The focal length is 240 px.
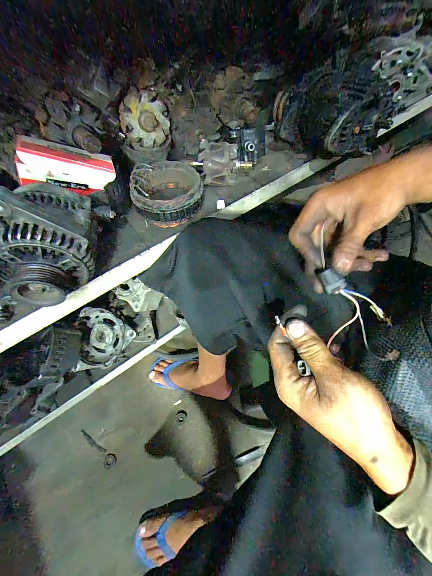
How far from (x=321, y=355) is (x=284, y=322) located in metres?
0.045

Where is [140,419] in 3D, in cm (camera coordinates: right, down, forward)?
(-21.8, 37.8, 70.2)

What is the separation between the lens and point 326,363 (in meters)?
0.206

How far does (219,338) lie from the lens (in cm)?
53.6

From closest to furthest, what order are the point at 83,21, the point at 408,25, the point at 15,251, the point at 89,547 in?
the point at 15,251 → the point at 83,21 → the point at 89,547 → the point at 408,25

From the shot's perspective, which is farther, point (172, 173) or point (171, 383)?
point (171, 383)

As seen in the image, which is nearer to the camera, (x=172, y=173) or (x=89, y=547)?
(x=172, y=173)

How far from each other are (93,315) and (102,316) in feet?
0.069

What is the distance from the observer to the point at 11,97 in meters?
0.374

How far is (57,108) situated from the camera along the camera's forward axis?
0.392 metres

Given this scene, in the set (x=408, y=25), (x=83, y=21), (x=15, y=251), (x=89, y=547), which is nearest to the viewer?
(x=15, y=251)

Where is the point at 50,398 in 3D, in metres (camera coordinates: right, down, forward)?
(-0.396, 0.263, 0.582)

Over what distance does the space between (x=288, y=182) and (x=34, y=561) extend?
3.243 feet

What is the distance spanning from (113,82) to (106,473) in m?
0.914

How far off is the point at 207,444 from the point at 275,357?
0.553 m

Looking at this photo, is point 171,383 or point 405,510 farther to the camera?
point 171,383

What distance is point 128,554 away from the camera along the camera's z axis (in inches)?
21.99

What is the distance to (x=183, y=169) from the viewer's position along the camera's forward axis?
479 millimetres

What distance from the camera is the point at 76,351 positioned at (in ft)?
1.934

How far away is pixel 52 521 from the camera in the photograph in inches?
23.20

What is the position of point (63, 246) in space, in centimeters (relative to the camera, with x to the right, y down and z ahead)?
(-19.0, -5.2, 30.3)

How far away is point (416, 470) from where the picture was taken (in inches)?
7.40
